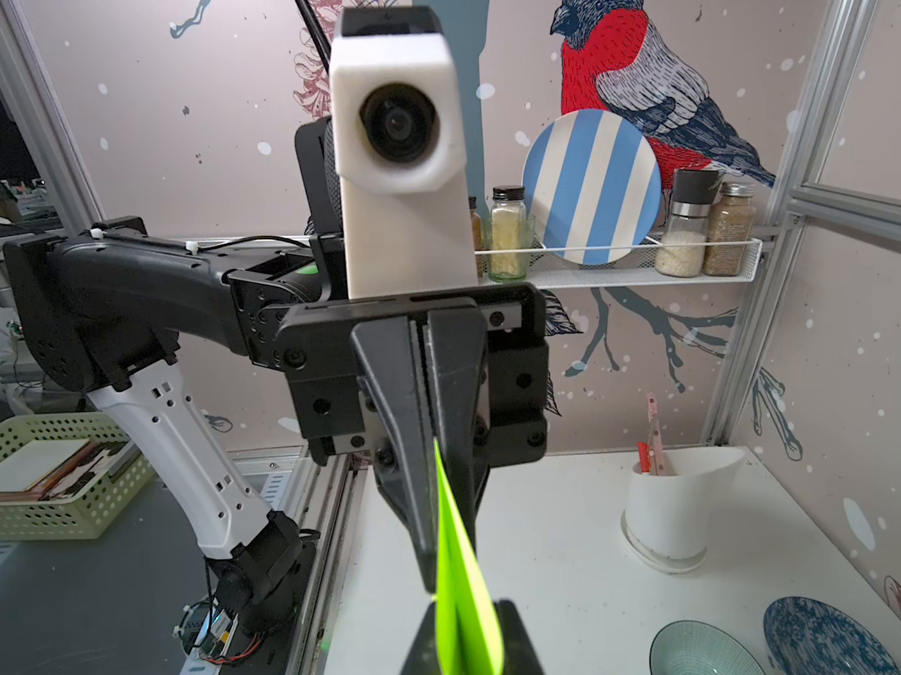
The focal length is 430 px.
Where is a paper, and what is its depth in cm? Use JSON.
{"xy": [467, 620], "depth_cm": 7.8}
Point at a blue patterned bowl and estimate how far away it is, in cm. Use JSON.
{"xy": [835, 668], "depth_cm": 47.0}
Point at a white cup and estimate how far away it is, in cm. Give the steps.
Position in the image: (666, 517)
Endpoints: (647, 563), (694, 447)
Span in the image = √((694 - 647)² + (563 - 447)²) = 125 px
Physical span ≈ 16.4 cm
Depth = focal length × physical span / span in the image = 430 × 16.4 / 125 = 56.4 cm
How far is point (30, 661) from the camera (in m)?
0.504
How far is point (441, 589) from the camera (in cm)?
8.4
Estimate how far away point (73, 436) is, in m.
0.799
